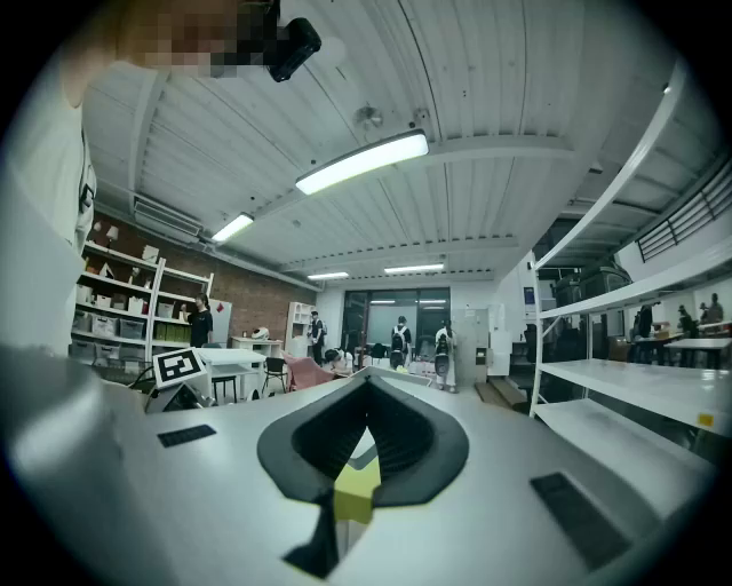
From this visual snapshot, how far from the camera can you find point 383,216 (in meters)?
2.458

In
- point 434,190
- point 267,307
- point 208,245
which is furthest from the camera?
point 267,307

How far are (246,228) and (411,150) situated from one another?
2.596 m

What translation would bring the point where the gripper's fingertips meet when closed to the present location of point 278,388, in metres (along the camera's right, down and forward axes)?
(-1.589, 1.660, 2.572)

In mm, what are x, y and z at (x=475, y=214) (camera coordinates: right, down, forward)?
(1529, -1115, 2111)

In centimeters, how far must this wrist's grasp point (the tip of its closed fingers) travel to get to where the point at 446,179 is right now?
221.1

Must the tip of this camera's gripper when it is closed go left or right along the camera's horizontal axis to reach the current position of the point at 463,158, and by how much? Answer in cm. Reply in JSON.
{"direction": "right", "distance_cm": 81.0}

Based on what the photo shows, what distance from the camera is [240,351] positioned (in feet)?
6.666

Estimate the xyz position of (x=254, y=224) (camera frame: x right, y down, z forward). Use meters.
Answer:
(-1.711, -1.031, 2.255)

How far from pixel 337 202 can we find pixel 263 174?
0.999 meters

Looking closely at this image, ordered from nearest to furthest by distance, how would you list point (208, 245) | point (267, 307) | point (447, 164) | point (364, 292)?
point (447, 164), point (208, 245), point (267, 307), point (364, 292)

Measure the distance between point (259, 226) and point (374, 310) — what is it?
3883 millimetres

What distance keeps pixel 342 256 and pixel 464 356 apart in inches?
144.31

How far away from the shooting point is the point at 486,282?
4049 mm

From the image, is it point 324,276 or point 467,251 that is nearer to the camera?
point 467,251

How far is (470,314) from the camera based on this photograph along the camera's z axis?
12.412ft

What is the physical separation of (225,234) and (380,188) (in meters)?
2.402

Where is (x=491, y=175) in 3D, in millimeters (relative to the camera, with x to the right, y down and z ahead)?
(1348, -1281, 1438)

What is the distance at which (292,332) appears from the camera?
4959 millimetres

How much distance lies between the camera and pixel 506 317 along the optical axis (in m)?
3.610

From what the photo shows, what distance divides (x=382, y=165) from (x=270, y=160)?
1.236m

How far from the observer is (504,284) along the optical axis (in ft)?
12.468

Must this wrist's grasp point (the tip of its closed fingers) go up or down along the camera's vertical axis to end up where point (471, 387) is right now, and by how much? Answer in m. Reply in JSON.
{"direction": "down", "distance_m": 2.053}

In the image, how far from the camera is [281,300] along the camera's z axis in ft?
15.886

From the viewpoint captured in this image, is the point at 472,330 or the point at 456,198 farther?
the point at 472,330

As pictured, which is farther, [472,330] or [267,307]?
[267,307]

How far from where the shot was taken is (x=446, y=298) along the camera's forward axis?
180.49 inches
